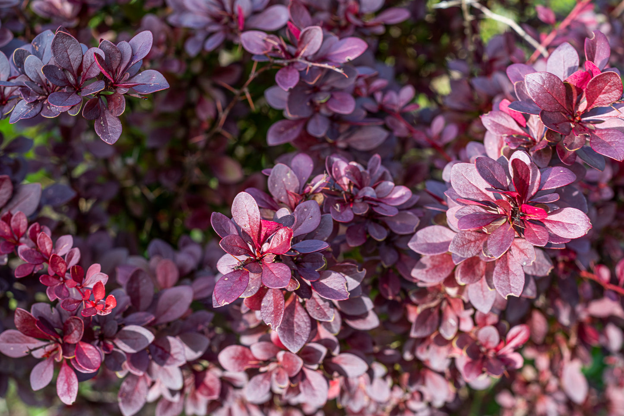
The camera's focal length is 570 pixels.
**What distance separates the purple leaf at [294, 326] from the camera, in centimetres?**
It's roughly 23.0 cm from the lens.

**What distance separates the surface at [549, 97] from the camera, in centimetres?**
It's roughly 22.1 cm from the lens.

**What distance separates the surface at [494, 220] from the camera, in centimetres?**
It's roughly 21.9 cm from the lens.

**What distance separates the surface at [240, 357] from the camera, in centimetres?**
It's roughly 26.3 cm from the lens.

**What distance separates the surface at [32, 67] from the camera, in centimetres?**
It's roughly 22.5 cm from the lens.

